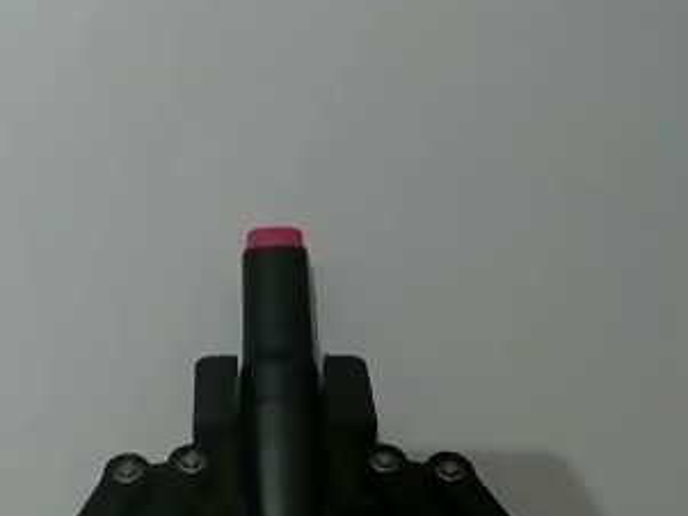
pixel (x=156, y=55) or the red-tipped pen seen at (x=270, y=309) in front = red-tipped pen seen at (x=270, y=309)
farther from lens, pixel (x=209, y=412) or pixel (x=437, y=409) = pixel (x=437, y=409)
pixel (x=238, y=76) vs pixel (x=302, y=396) farther = pixel (x=238, y=76)
depth to pixel (x=389, y=464) (inches) = 6.1
Distance (the red-tipped pen seen at (x=270, y=309), pixel (x=209, y=412)) (inches) = 0.9
pixel (x=266, y=457) camera range (inches) = 6.1
Distance (pixel (x=266, y=457), pixel (x=389, y=464)) (inches) = 0.8
